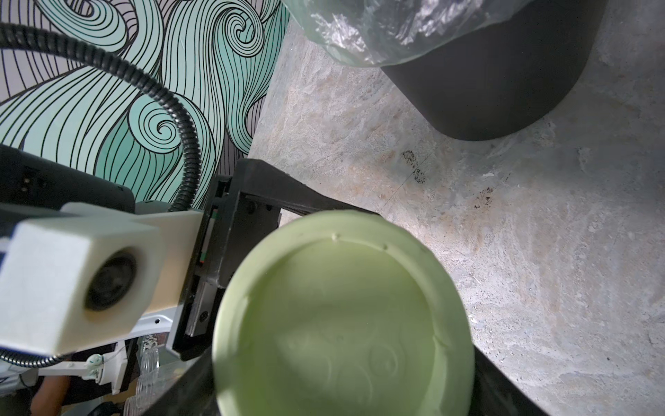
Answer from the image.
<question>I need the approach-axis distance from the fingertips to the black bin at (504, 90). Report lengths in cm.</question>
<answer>16.4 centimetres</answer>
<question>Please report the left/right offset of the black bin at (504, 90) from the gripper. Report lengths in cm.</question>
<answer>14.3 centimetres to the right</answer>
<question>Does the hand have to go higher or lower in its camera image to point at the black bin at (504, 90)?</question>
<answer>up</answer>
